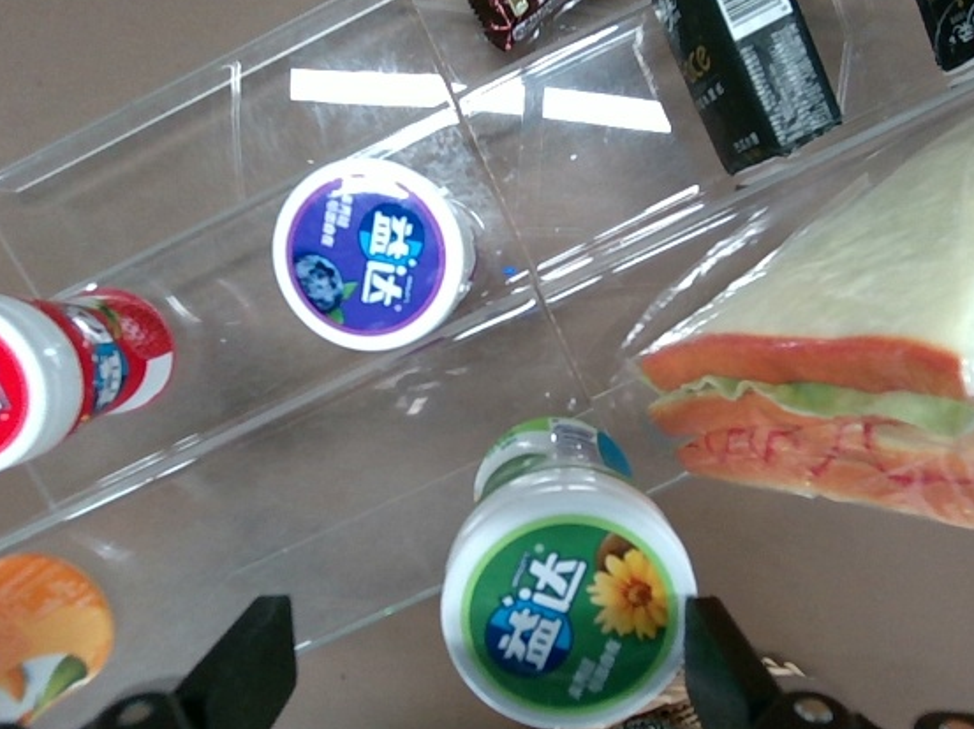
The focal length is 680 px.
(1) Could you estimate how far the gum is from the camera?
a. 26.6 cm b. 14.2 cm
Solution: b
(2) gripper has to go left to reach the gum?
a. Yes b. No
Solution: b
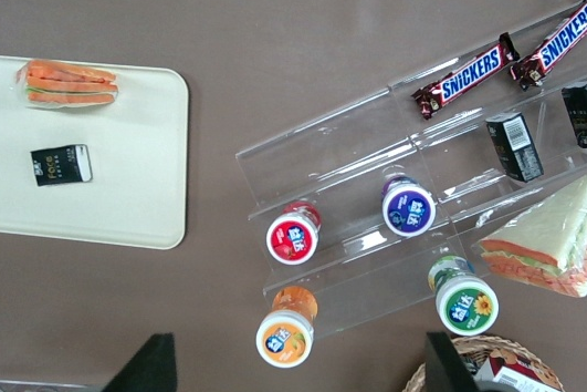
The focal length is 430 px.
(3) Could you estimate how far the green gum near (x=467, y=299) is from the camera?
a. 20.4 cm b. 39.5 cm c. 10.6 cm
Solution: b
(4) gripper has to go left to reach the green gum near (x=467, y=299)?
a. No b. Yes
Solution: a
